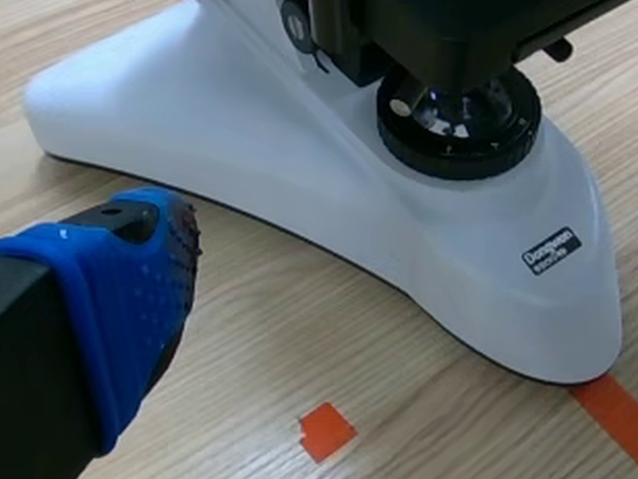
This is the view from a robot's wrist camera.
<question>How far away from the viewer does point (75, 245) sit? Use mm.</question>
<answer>100 mm.</answer>
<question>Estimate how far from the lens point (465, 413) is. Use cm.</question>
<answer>I'd say 33.0 cm.</answer>
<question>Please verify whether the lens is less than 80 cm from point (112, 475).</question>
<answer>yes</answer>
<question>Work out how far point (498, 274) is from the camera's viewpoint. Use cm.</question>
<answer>It's about 30.3 cm away.</answer>
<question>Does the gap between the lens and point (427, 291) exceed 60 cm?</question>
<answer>no</answer>
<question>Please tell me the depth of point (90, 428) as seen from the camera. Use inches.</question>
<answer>About 4.3 in.</answer>
